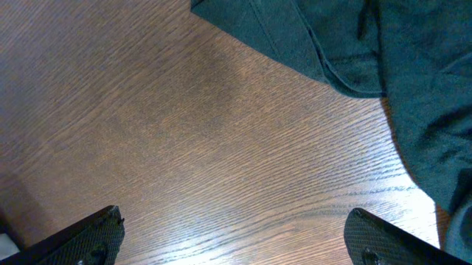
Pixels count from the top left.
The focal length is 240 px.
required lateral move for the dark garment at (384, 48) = Right.
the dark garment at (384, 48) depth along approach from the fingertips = 3 inches.
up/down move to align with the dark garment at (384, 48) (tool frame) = Up by 2 inches.
